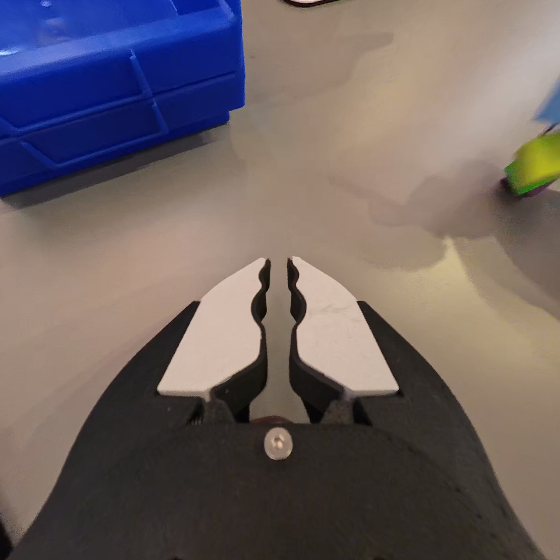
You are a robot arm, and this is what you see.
**Any idea how far pixel (551,436) is from pixel (369,318)?
(1) 107 millimeters
(2) 197 millimeters
(3) 362 millimeters**
2

**I need to know: is pixel (369,318) over 100 millimeters from the camera?
(1) No
(2) Yes**
1

**Does the camera see pixel (318,544) from a shorter distance than pixel (172,353)?
(1) Yes
(2) No**
1

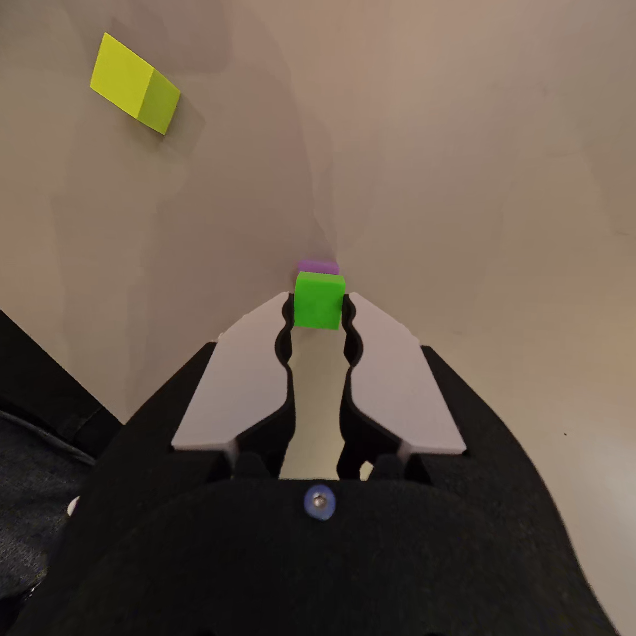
**Any idea how far pixel (586,348) is from pixel (409,46)?
(1) 619 millimeters
(2) 229 millimeters
(3) 139 millimeters
(4) 377 millimeters**
2

**I need to know: is pixel (409,46) over 300 millimeters from the camera?
(1) No
(2) Yes**
1

**Does the camera see pixel (322,305) from a shorter distance than pixel (94,308)?
(1) Yes
(2) No**
1

